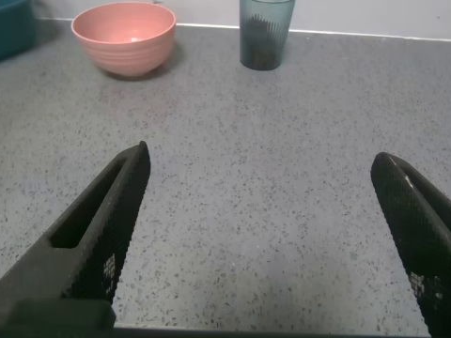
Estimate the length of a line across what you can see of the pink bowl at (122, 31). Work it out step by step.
Actual size ≈ 12.7 cm
Edge pixels: (78, 39), (173, 39)
Apparent size = 173 - 78 = 95 px
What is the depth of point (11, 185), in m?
0.326
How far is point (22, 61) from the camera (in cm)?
49.9
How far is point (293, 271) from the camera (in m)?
0.273
